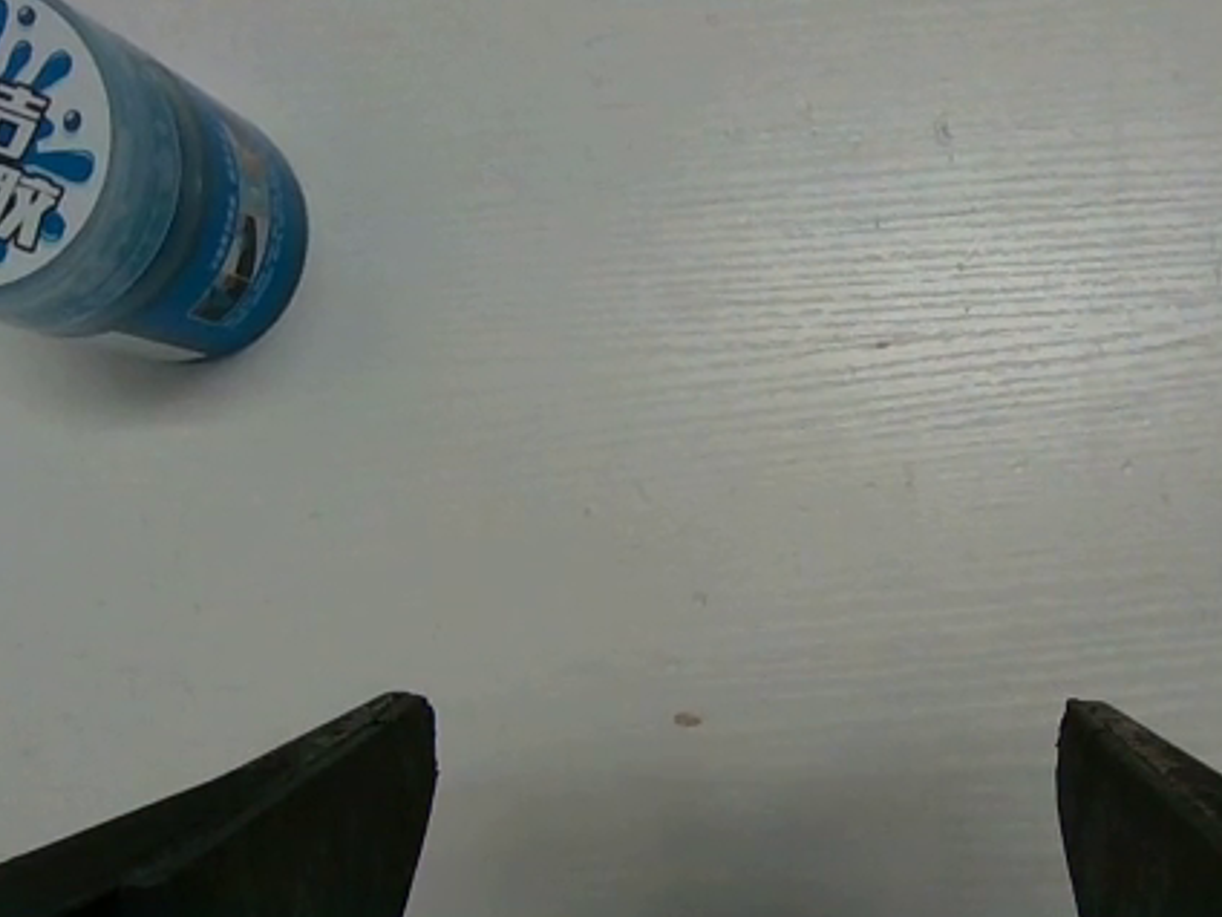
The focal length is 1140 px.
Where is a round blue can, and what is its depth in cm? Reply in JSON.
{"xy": [67, 194], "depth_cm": 21.1}
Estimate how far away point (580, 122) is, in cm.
27.1
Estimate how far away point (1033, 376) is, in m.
0.266
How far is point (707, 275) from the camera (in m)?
0.271
